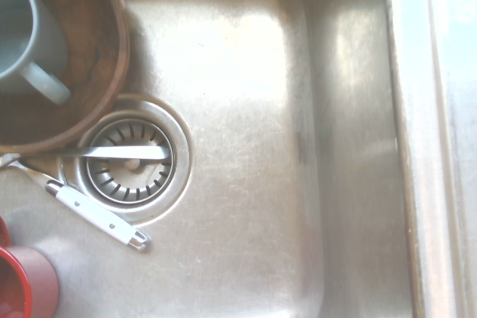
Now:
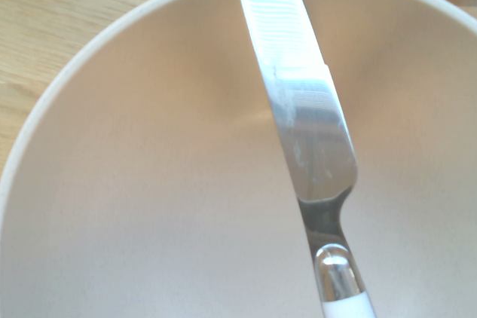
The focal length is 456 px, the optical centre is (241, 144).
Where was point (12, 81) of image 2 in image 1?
out of view
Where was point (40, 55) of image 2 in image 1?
out of view
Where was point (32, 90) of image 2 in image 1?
out of view
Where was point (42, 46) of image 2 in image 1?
out of view
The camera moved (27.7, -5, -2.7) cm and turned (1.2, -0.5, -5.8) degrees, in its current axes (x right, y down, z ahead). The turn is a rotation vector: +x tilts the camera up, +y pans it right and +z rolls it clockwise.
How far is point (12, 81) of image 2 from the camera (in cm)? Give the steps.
In image 1: out of view, so can't triangulate
Depth by eye ≈ 23.6 cm
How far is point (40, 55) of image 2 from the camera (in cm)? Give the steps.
In image 1: out of view, so can't triangulate
Depth by eye ≈ 23.7 cm
